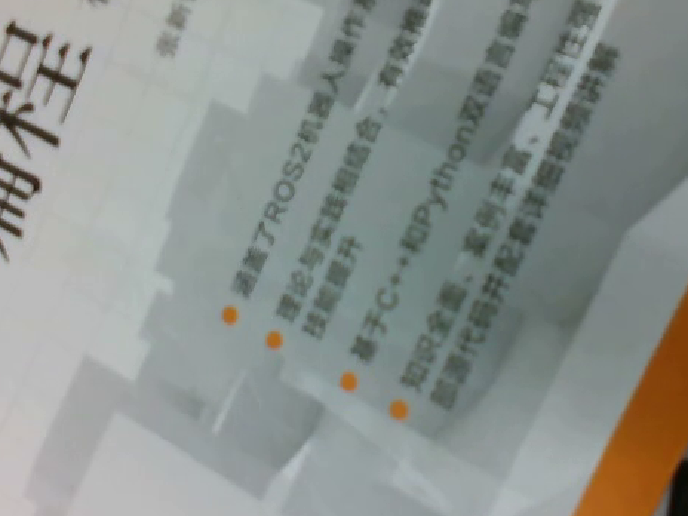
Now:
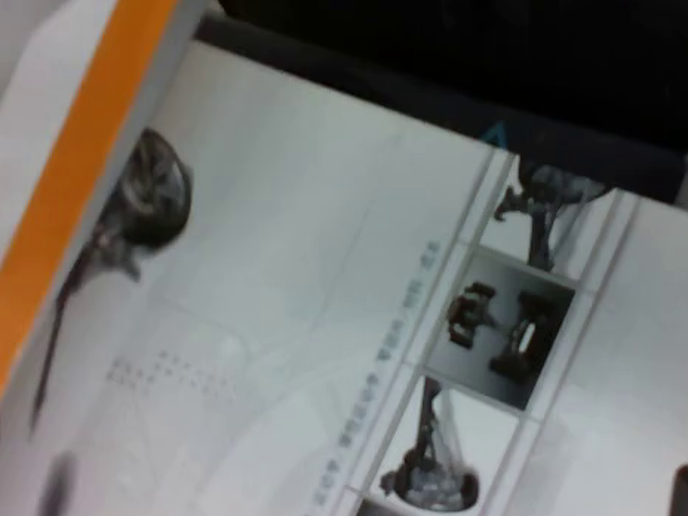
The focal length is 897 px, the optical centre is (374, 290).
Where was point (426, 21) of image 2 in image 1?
out of view
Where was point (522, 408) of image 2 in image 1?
out of view
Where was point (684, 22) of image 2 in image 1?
out of view
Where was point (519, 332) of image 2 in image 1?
out of view
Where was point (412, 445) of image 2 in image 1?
out of view
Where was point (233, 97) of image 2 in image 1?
out of view
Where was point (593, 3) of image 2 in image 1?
out of view
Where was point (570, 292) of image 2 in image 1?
out of view
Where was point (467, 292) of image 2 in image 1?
out of view
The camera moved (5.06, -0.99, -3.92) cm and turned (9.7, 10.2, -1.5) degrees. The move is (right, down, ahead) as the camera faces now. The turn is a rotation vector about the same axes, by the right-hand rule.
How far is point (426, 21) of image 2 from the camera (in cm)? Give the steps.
In image 1: out of view, so can't triangulate
Depth ≈ 20.4 cm
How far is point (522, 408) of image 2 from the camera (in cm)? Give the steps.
In image 1: out of view, so can't triangulate
Depth ≈ 16.4 cm
